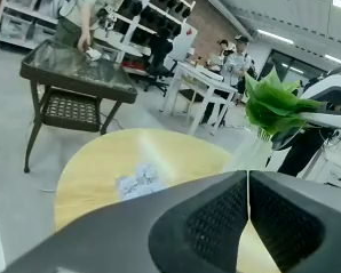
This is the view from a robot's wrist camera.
(1) Is the point at (x=145, y=118) nearer the camera than the pale vase at (x=247, y=149) is? Answer in JSON.
Solution: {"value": false}
(2) What's the z-distance of the point at (x=153, y=109) from the camera? Use m. Answer in JSON.
Solution: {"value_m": 2.69}
(3) So how far away from us is the point at (x=161, y=150) in this picture? Use m. Answer in JSON.
Solution: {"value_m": 0.56}
